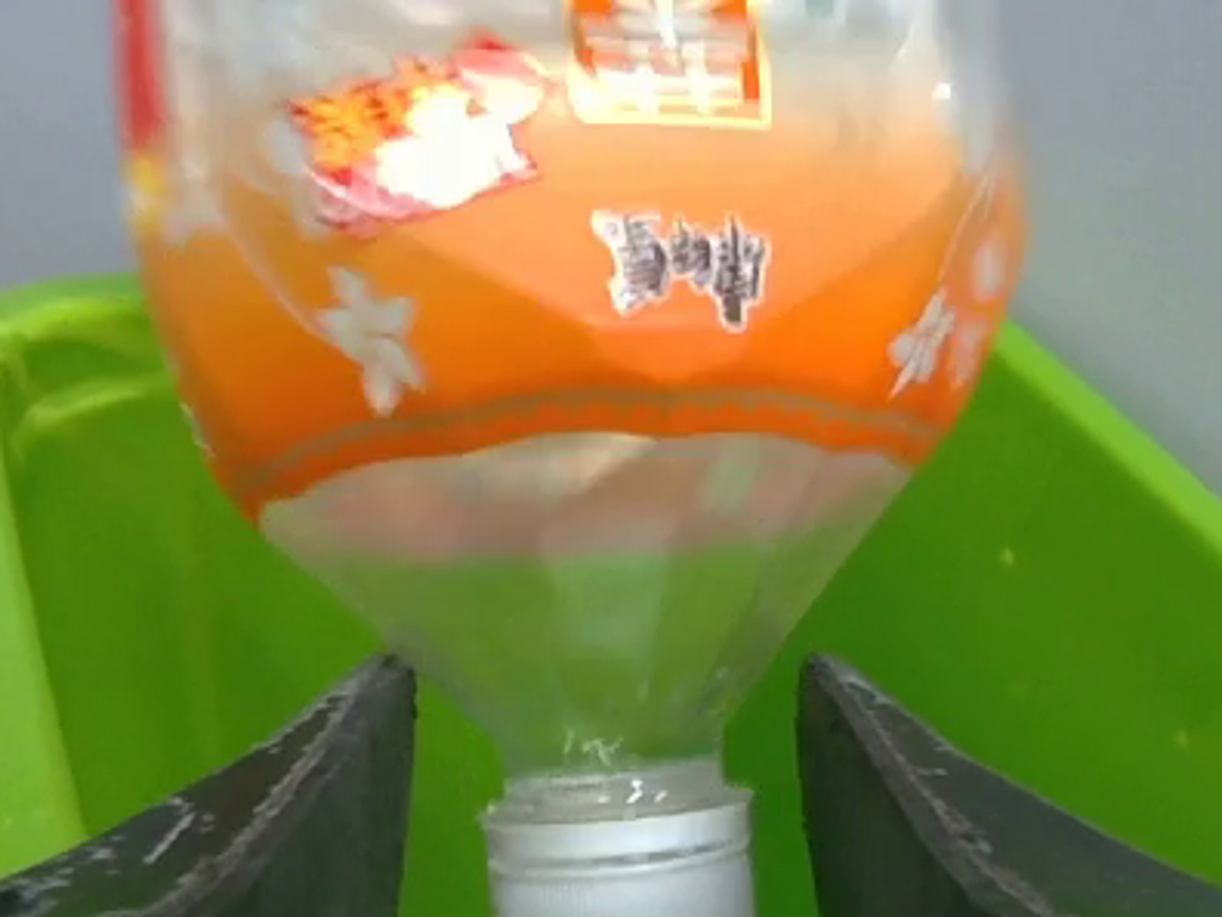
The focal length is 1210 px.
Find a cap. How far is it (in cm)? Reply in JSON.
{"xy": [621, 896], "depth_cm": 13.1}
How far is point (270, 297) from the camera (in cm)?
12.5
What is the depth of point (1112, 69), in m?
0.345
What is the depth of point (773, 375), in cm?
12.3
